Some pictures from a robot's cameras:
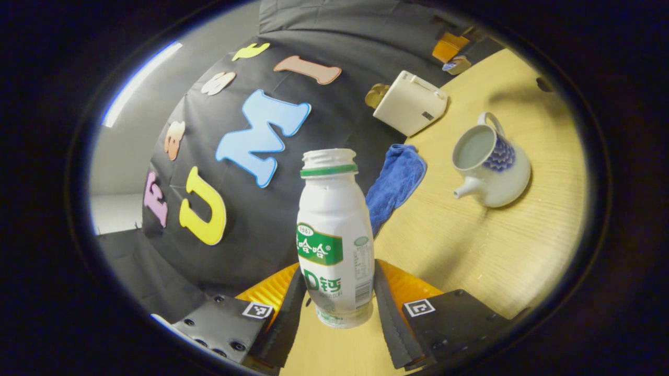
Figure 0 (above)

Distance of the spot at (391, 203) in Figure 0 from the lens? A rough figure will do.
398 mm
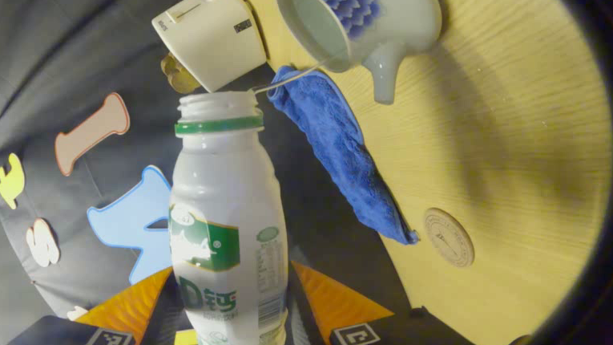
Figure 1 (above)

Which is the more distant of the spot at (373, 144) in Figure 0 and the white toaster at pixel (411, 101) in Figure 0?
the spot at (373, 144) in Figure 0
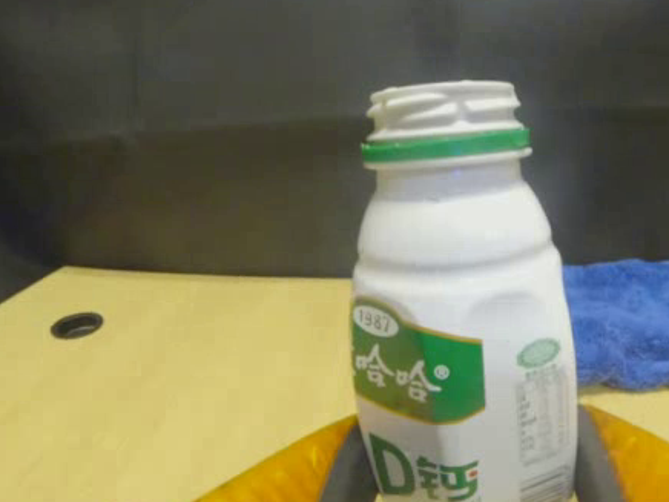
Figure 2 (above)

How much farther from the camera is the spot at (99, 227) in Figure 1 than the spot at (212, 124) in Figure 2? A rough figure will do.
98 mm
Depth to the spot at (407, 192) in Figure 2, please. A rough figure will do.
97 mm
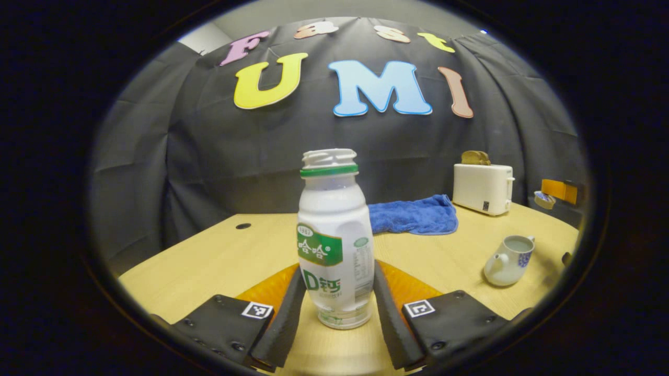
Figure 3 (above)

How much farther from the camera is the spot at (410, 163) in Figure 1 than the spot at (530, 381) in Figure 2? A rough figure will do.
206 mm
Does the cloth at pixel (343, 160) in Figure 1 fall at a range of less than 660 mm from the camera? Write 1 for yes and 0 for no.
1
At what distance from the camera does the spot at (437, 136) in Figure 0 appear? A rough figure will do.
372 mm
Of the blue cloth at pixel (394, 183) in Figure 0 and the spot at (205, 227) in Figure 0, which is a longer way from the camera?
the spot at (205, 227) in Figure 0
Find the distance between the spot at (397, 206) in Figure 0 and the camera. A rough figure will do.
383 mm
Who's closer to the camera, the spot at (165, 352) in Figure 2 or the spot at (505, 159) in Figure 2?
the spot at (505, 159) in Figure 2
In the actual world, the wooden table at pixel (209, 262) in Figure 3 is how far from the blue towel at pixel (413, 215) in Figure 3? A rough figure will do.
530 mm
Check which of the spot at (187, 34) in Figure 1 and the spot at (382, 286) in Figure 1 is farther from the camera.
the spot at (382, 286) in Figure 1
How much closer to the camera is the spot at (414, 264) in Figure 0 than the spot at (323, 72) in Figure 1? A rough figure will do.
128 mm
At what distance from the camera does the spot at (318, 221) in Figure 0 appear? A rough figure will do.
97 mm
